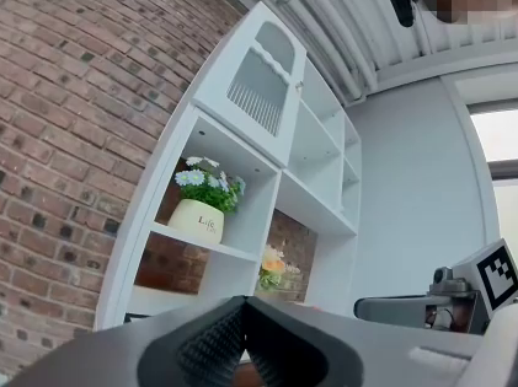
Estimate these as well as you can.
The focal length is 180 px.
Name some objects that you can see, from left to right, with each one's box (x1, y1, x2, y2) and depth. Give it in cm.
- white shelf cabinet: [96, 4, 362, 329], 45.1 cm
- white flower pot: [169, 199, 224, 244], 39.0 cm
- orange flower bouquet: [258, 244, 300, 290], 50.6 cm

